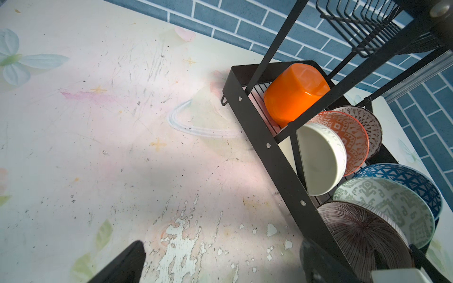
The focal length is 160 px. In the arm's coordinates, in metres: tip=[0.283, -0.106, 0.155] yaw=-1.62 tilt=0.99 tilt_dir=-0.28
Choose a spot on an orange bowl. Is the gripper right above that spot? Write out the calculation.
Orange bowl: at (299, 86)
Going straight down, the gripper lands at: (182, 246)
Offset right in the image ≈ 0.156 m
Offset up in the image ≈ 0.221 m
Image right, in the arm's axes = (cos(yaw), sin(yaw)) = (cos(-1.62), sin(-1.62)) = (-0.049, -0.999)
Image up, in the arm's axes = (-sin(yaw), cos(yaw)) = (0.999, -0.049)
Move = offset right × image right + offset up × image up = 0.156 × (-0.049, -0.999) + 0.221 × (0.999, -0.049) = (0.213, -0.167) m
New position = tip + move = (0.283, -0.106) + (0.213, -0.167) = (0.496, -0.273) m
Length of the move = √(0.213² + (-0.167)²) = 0.271 m
Lined up (within 0.02 m)? 0.271 ≥ 0.02, so no
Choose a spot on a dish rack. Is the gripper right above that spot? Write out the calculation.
Dish rack: at (247, 103)
Going straight down, the gripper lands at: (182, 246)
Offset right in the image ≈ 0.079 m
Offset up in the image ≈ 0.201 m
Image right, in the arm's axes = (cos(yaw), sin(yaw)) = (cos(-1.62), sin(-1.62)) = (-0.049, -0.999)
Image up, in the arm's axes = (-sin(yaw), cos(yaw)) = (0.999, -0.049)
Move = offset right × image right + offset up × image up = 0.079 × (-0.049, -0.999) + 0.201 × (0.999, -0.049) = (0.197, -0.089) m
New position = tip + move = (0.283, -0.106) + (0.197, -0.089) = (0.480, -0.195) m
Length of the move = √(0.197² + (-0.089)²) = 0.216 m
Lined up (within 0.02 m)? 0.216 ≥ 0.02, so no
